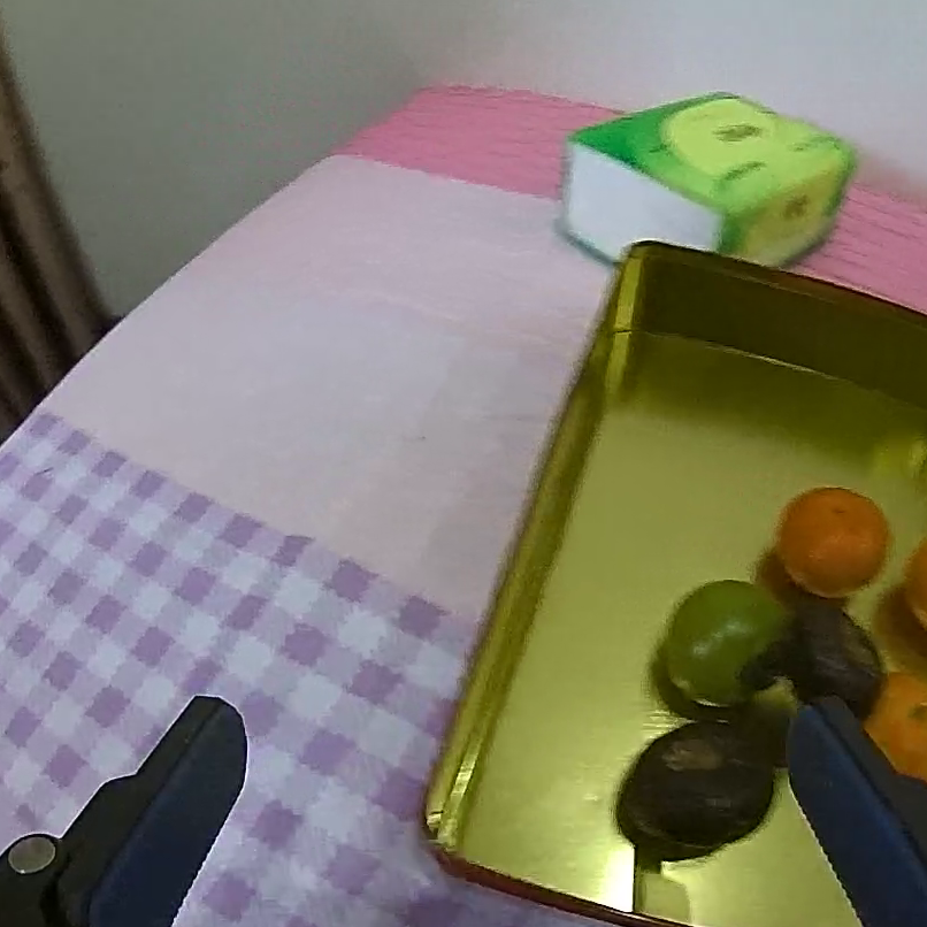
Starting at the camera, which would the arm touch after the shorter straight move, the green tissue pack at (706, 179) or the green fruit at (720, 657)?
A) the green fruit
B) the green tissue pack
A)
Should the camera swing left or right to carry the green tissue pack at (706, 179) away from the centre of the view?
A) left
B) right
A)
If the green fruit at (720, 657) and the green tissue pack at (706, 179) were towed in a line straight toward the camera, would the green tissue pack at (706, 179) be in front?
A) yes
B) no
B)
